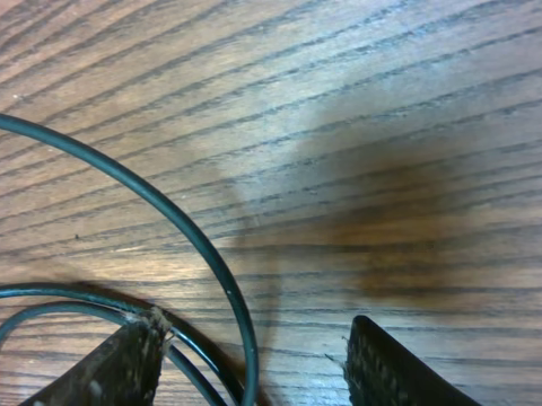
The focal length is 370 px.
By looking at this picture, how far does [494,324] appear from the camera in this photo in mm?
105

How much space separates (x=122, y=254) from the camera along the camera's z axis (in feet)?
0.436

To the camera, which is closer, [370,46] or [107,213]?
[370,46]

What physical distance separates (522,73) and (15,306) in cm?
19.7

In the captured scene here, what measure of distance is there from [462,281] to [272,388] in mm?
71

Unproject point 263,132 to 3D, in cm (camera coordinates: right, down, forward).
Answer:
(-0.2, -2.2, 11.4)

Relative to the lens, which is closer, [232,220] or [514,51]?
[514,51]

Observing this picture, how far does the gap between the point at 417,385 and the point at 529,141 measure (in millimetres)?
72

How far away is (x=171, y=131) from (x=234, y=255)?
4.7 centimetres

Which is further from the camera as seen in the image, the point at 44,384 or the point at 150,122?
the point at 44,384

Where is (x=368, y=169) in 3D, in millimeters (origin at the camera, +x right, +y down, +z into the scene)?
(28, -10, 107)

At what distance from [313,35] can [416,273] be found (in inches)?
2.98

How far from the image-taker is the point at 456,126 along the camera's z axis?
3.95 inches

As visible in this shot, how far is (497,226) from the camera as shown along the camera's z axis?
0.332 feet

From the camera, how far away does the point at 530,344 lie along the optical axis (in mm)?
103

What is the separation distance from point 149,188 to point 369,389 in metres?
0.087

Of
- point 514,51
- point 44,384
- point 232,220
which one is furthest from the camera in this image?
point 44,384

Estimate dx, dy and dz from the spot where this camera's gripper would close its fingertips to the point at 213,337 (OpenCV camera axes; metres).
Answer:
(-0.017, 0.013, 0.033)

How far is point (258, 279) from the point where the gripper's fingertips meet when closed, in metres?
0.028

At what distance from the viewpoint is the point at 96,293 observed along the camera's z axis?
138 millimetres

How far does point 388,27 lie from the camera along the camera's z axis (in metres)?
0.101

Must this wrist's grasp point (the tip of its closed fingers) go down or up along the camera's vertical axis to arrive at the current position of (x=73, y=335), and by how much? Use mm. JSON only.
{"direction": "down", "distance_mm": 19}

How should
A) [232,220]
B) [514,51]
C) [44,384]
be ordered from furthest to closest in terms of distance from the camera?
1. [44,384]
2. [232,220]
3. [514,51]

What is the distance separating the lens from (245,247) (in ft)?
0.395

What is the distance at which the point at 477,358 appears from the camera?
107 millimetres

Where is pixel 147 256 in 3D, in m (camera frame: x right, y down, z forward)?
(-0.045, 0.019, 0.130)

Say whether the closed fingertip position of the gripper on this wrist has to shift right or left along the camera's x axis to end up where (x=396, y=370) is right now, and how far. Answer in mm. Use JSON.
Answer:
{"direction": "right", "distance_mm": 26}
